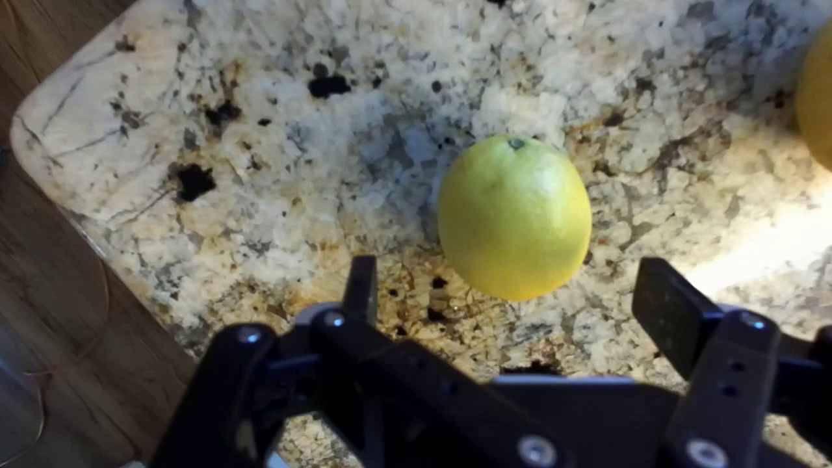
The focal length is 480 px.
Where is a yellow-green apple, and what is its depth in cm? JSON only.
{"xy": [514, 218], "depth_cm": 16.0}
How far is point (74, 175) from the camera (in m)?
0.220
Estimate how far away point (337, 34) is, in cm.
19.5
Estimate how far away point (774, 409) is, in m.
0.115
